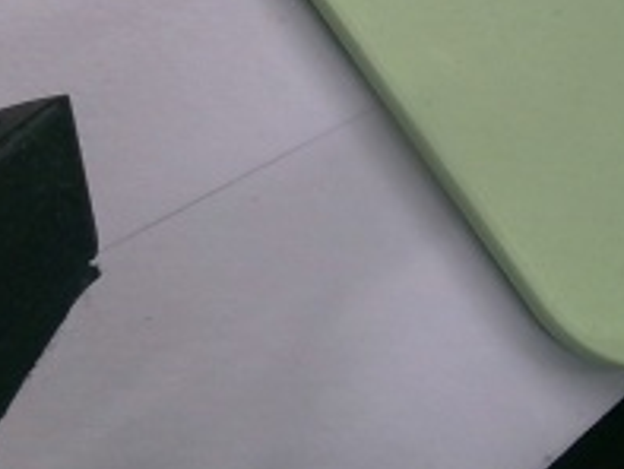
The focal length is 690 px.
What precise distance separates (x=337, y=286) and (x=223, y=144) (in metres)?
0.050

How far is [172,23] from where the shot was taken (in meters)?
0.200

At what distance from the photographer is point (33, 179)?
0.266 ft

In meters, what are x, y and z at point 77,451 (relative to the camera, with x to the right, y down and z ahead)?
(-0.051, 0.047, 0.159)

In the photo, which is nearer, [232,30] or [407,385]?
[407,385]

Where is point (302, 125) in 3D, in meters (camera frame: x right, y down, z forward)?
(-0.002, -0.031, 0.196)

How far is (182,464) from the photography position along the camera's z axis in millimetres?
161

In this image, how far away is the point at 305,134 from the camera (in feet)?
0.640

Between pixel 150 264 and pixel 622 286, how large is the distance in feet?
0.428

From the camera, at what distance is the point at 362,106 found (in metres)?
0.202

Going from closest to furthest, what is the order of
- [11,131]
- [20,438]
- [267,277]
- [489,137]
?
[11,131] → [20,438] → [267,277] → [489,137]

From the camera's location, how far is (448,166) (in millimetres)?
188

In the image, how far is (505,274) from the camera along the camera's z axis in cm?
19.1

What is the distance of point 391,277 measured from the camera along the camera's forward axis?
0.185m

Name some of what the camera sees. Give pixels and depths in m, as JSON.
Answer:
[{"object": "white table cover", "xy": [182, 331], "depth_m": 0.171}]

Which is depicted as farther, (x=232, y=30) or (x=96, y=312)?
(x=232, y=30)

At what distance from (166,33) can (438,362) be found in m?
0.119
